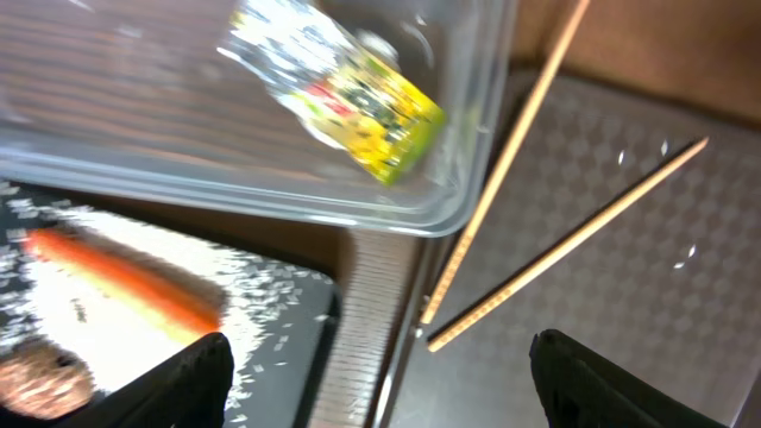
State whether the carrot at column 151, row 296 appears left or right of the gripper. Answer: left
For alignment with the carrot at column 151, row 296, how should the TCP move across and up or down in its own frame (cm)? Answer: left 15.2 centimeters and down 8.7 centimeters
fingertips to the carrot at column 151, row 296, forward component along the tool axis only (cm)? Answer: 13.1 centimeters
